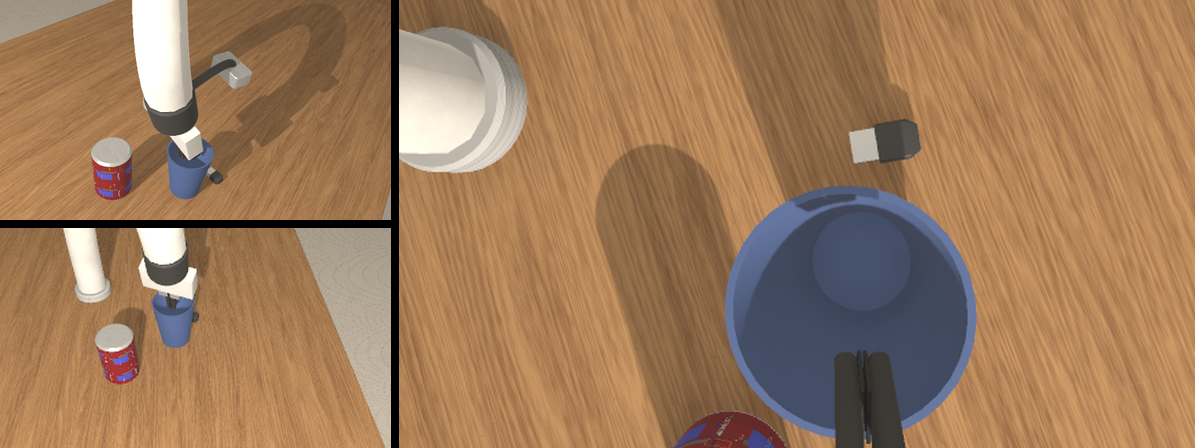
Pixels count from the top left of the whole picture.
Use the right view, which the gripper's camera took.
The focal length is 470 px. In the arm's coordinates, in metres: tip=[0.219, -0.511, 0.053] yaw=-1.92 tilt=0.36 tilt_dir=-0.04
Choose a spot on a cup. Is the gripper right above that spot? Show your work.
Cup: pixel (849, 302)
Going straight down, the gripper lands at: (871, 293)
Error right in the picture ≈ -0.012 m
Error up in the picture ≈ -0.007 m
Picture right, in the arm's axes = (cos(yaw), sin(yaw)) = (cos(-1.92), sin(-1.92)) = (-0.342, -0.940)
Picture up, in the arm's axes = (-sin(yaw), cos(yaw)) = (0.940, -0.342)
Move = error right * picture right + error up * picture up = -0.012 * (-0.342, -0.940) + (-0.007) * (0.940, -0.342) = (-0.002, 0.014) m
Goal = tip + move = (0.219, -0.511) + (-0.002, 0.014) = (0.217, -0.497) m
Length of the move = sqrt((-0.002)^2 + 0.014^2) = 0.014 m
Lined up (within 0.02 m)? 0.014 < 0.02, so yes
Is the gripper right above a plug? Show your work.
Plug: pixel (886, 142)
Going straight down, the gripper lands at: (871, 293)
Error right in the picture ≈ 0.010 m
Error up in the picture ≈ 0.086 m
Picture right, in the arm's axes = (cos(yaw), sin(yaw)) = (cos(-1.92), sin(-1.92)) = (-0.342, -0.940)
Picture up, in the arm's axes = (-sin(yaw), cos(yaw)) = (0.940, -0.342)
Move = error right * picture right + error up * picture up = 0.010 * (-0.342, -0.940) + 0.086 * (0.940, -0.342) = (0.077, -0.039) m
Goal = tip + move = (0.219, -0.511) + (0.077, -0.039) = (0.296, -0.550) m
Length of the move = sqrt(0.077^2 + (-0.039)^2) = 0.086 m
Lined up (within 0.02 m)? 0.086 >= 0.02, so no
